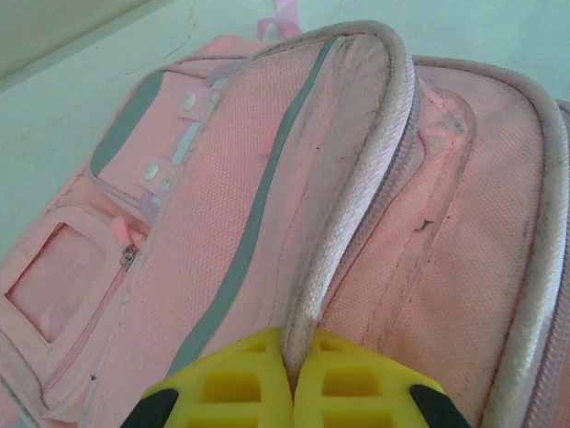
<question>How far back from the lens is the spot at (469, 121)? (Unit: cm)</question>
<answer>About 11.7 cm from the camera.</answer>
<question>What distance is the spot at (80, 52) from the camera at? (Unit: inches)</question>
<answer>The spot at (80, 52) sits about 16.3 in away.</answer>
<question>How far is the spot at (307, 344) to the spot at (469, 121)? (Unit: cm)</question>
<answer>It comes to 9.0 cm.</answer>
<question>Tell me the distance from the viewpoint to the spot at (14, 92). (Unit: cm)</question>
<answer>40.3 cm or so.</answer>
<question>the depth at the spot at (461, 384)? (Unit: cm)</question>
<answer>Around 8.9 cm.</answer>
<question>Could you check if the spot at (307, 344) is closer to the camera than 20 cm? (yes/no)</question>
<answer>Yes.</answer>
